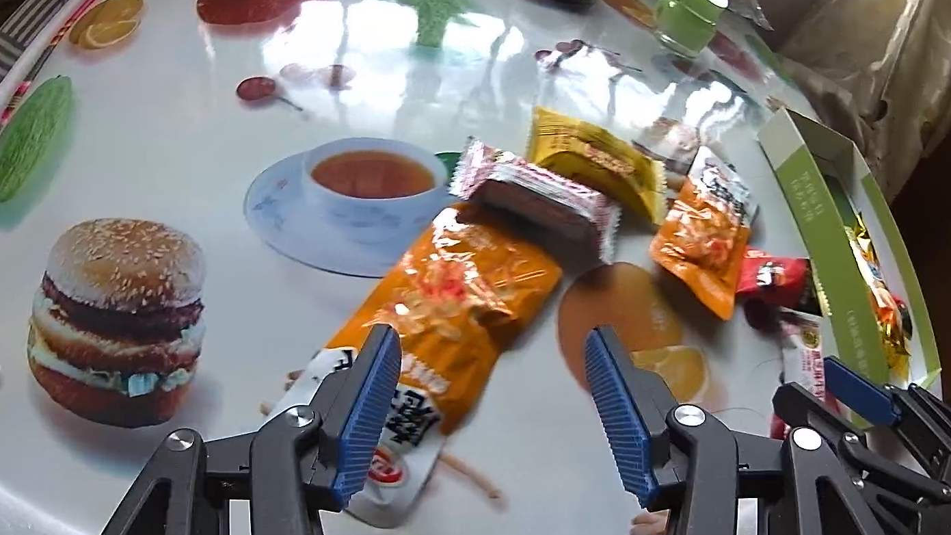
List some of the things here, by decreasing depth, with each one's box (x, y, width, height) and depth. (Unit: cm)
1. orange snack packet: [649, 146, 108, 174]; 19.4 cm
2. yellow snack packet: [526, 107, 140, 118]; 18.3 cm
3. red snack packet: [736, 248, 86, 67]; 17.9 cm
4. red snack packet: [450, 139, 171, 124]; 16.8 cm
5. orange snack packet: [326, 205, 235, 242]; 14.8 cm

